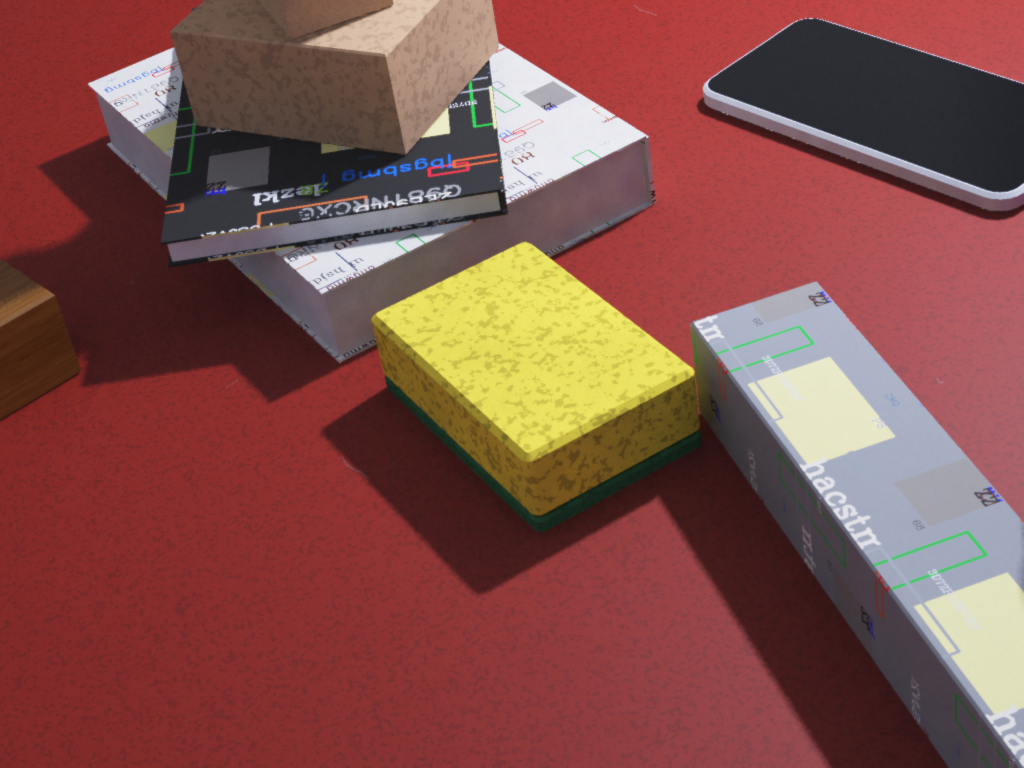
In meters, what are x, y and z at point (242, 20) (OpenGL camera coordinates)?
(-0.099, 0.134, -0.718)

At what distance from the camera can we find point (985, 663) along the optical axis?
0.487 m

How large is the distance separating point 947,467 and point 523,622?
5.15 inches

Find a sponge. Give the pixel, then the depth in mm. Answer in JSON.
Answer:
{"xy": [538, 384], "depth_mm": 609}

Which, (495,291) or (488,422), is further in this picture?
(495,291)

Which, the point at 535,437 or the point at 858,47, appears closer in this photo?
the point at 535,437

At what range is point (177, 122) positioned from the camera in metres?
0.752

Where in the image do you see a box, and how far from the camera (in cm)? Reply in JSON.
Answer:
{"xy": [333, 70], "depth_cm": 69.8}

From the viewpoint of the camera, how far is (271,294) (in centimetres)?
72.3

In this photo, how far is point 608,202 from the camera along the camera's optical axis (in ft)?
2.378

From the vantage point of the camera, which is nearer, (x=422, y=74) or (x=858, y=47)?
(x=422, y=74)

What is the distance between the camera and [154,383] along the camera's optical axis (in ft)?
2.271

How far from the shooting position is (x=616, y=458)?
0.604 m

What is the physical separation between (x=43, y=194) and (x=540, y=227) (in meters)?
0.226

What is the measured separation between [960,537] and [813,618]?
0.184 ft

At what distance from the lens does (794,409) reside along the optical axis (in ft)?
1.881

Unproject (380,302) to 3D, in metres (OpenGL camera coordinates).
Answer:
(-0.046, 0.029, -0.686)

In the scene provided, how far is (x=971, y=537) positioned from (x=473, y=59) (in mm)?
308

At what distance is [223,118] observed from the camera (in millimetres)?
737
